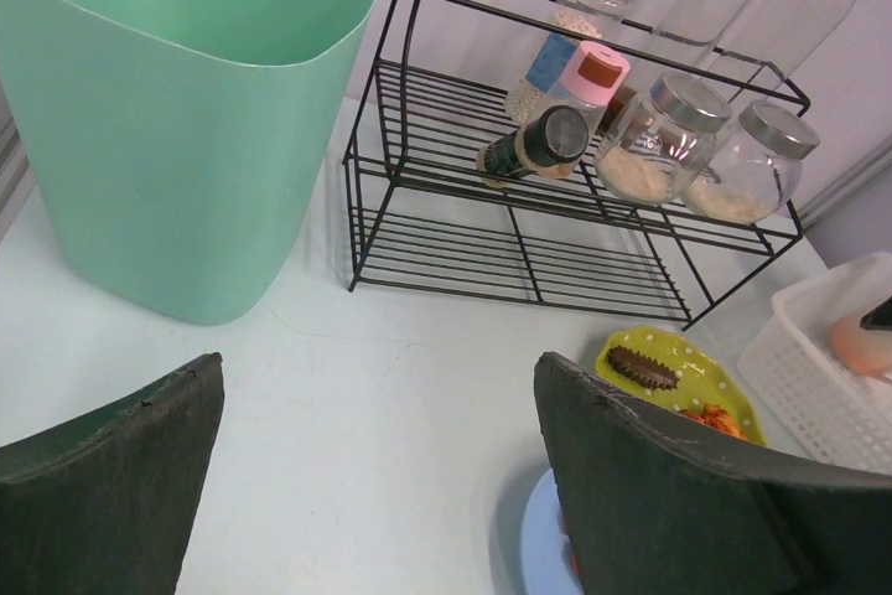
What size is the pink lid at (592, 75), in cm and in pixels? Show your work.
Physical size ≈ 4.8 cm
Edges: (579, 99), (609, 48)
Size in pixels = sqrt((609 - 579)^2 + (99 - 48)^2) = 59 px
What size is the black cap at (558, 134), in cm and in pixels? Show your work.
Physical size ≈ 4.5 cm
Edges: (524, 142), (587, 128)
Size in pixels = sqrt((587 - 524)^2 + (142 - 128)^2) = 65 px
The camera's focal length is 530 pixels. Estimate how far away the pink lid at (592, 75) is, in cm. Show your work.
Distance = focal length * physical size / size in pixels = 530 * 4.8 / 59 = 43.1 cm
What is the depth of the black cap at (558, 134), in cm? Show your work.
Distance = focal length * physical size / size in pixels = 530 * 4.5 / 65 = 36.7 cm
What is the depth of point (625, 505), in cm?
9.4
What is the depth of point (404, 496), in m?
0.42
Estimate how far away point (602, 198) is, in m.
0.50
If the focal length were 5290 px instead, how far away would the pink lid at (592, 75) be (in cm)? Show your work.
Distance = focal length * physical size / size in pixels = 5290 * 4.8 / 59 = 430.4 cm
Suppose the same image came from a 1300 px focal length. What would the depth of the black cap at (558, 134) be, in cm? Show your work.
Distance = focal length * physical size / size in pixels = 1300 * 4.5 / 65 = 90.0 cm
